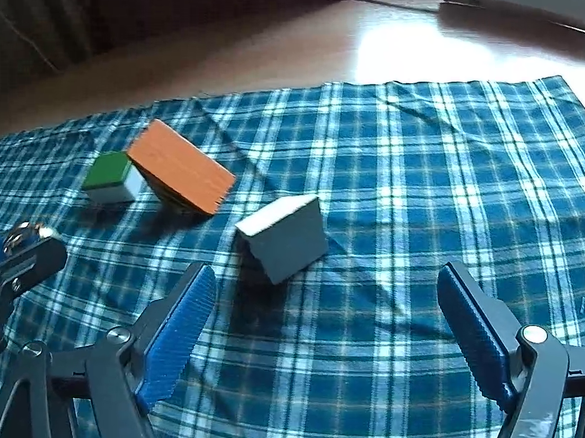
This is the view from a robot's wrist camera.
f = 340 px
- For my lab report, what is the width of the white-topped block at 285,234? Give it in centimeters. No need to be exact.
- Around 3 cm across.
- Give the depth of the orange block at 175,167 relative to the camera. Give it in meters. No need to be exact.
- 0.17 m from the camera.
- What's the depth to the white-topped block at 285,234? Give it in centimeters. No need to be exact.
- Somewhere near 13 cm.
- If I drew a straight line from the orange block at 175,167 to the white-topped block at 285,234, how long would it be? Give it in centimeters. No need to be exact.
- About 8 cm apart.
